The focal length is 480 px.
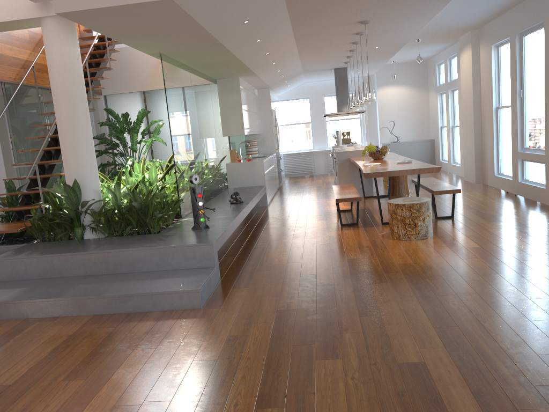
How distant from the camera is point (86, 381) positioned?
265 cm

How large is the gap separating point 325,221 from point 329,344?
12.4 feet

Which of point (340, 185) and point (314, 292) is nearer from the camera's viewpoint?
point (314, 292)

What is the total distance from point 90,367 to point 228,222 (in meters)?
2.47

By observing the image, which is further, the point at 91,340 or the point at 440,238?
the point at 440,238

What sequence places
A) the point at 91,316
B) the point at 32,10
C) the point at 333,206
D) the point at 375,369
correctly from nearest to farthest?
the point at 375,369
the point at 91,316
the point at 32,10
the point at 333,206

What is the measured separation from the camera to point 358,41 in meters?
7.31

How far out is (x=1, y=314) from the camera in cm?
378

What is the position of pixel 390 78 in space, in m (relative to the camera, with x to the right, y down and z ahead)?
(3.00, -3.30, 12.28)

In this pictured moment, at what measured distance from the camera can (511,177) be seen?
295 inches

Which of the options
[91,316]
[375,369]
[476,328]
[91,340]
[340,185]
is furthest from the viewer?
[340,185]

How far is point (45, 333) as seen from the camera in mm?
3406

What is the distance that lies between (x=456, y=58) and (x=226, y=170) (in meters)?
5.46

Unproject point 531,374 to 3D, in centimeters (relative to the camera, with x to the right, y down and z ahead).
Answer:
(124, 81, 229)

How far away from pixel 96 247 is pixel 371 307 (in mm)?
2602

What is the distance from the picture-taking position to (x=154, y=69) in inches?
348

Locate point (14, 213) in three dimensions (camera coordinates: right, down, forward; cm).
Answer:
(-317, 9, 578)

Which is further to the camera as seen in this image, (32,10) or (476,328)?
(32,10)

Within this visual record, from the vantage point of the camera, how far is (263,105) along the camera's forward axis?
34.9ft

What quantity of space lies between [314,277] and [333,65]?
6.73 meters

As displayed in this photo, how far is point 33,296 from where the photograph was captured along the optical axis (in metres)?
3.82

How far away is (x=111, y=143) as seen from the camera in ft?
25.7

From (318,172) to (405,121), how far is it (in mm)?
2694
